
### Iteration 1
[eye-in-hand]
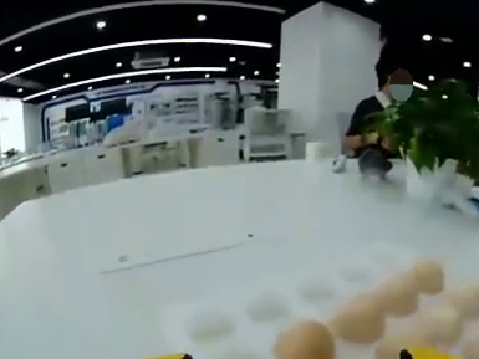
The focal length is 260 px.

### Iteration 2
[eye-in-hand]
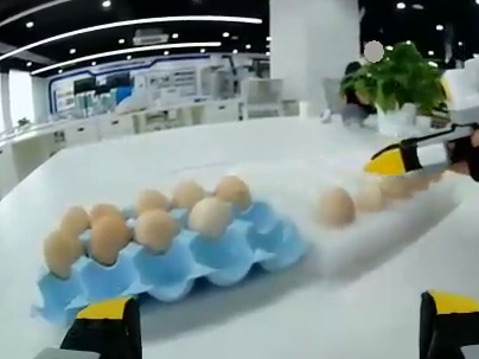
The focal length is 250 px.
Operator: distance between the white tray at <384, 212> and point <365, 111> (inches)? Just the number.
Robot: 35.1
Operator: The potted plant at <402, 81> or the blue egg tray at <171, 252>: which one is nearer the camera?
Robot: blue egg tray
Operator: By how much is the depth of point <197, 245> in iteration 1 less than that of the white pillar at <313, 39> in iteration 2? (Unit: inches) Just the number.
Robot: 104.5
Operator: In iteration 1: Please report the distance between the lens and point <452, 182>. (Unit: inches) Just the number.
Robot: 21.1
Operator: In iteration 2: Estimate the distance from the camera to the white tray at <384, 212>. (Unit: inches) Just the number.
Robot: 9.0
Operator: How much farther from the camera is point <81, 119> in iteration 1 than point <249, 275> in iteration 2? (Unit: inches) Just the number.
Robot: 179.2
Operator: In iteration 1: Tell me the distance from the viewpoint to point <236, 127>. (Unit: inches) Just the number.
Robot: 135.5
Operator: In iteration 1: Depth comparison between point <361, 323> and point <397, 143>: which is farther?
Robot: point <397, 143>
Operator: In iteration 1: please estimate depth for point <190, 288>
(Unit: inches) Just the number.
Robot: 11.3
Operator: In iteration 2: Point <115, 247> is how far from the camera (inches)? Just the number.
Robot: 7.5
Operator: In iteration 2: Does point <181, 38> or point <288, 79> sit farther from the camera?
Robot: point <181, 38>
